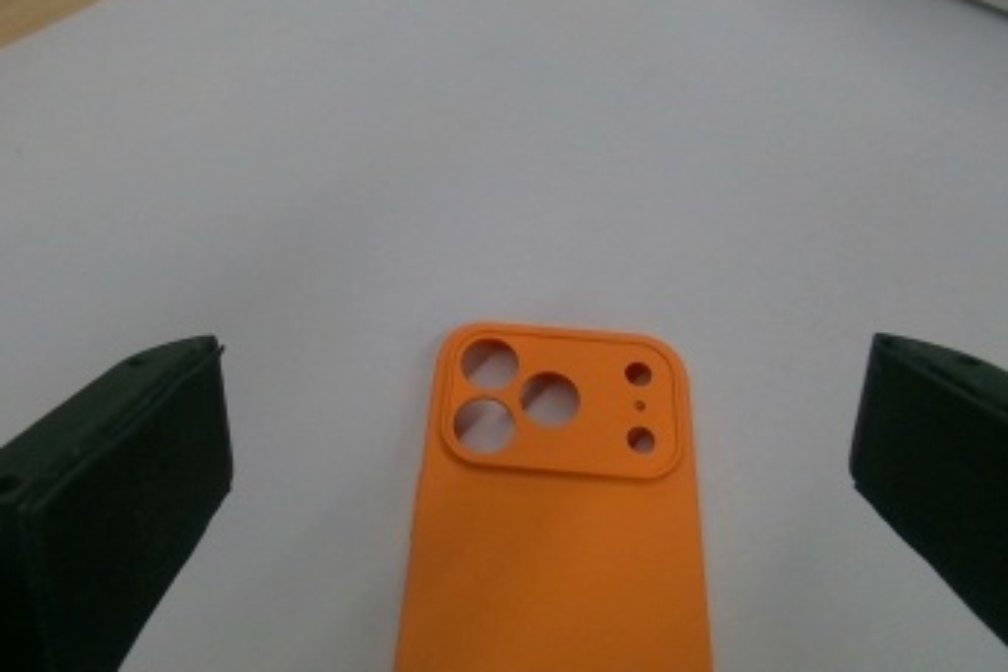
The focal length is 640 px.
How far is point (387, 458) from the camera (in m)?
0.19
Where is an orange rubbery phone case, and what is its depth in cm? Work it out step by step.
Position in the image: (555, 573)
Opposite edges: (417, 498), (697, 498)
Span in the image = 697 - 417 = 280 px
True span ≈ 7.5 cm
Depth = focal length · true span / span in the image = 640 · 7.5 / 280 = 17.1 cm
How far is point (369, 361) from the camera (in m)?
0.20
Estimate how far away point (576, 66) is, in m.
0.28
